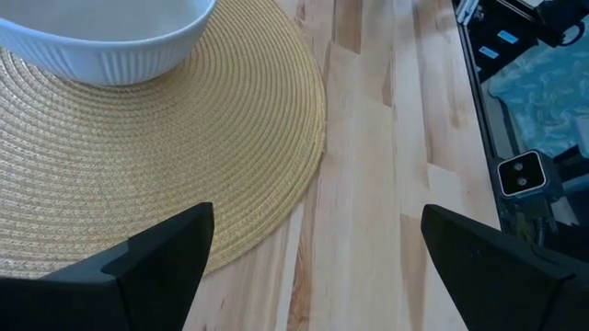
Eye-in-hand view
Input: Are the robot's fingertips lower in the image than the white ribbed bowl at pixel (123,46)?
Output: yes
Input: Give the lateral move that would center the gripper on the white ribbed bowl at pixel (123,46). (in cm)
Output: left 10.7 centimeters
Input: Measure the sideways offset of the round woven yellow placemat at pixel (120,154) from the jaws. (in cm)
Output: left 13.2 centimeters
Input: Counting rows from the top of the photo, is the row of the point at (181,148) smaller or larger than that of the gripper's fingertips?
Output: smaller
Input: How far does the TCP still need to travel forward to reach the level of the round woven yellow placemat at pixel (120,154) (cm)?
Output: 9.8 centimeters
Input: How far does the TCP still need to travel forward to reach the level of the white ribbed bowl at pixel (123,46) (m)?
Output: 0.081 meters
